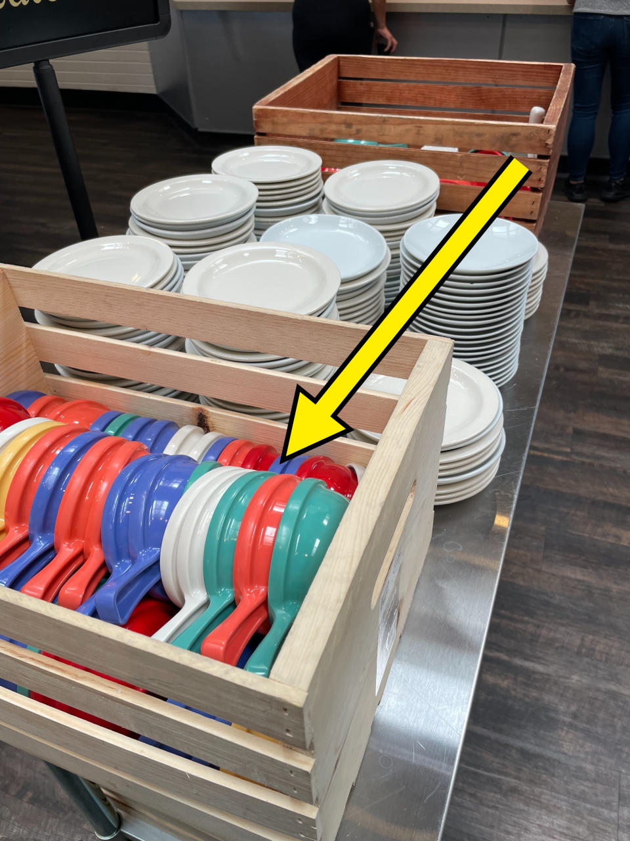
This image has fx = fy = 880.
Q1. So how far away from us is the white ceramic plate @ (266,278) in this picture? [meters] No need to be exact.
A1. About 1.18 meters

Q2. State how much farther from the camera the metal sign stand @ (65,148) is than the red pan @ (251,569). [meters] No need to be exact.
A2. About 0.51 meters

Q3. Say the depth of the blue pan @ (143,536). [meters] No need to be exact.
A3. About 0.84 meters

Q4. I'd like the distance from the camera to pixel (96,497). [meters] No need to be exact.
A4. About 0.86 meters

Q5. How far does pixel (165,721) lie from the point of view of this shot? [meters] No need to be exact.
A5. About 0.70 meters

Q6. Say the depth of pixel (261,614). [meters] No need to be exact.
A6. About 0.79 meters

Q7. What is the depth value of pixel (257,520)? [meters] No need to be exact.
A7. About 0.79 meters

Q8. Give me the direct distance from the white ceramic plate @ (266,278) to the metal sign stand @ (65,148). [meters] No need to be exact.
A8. About 0.39 meters

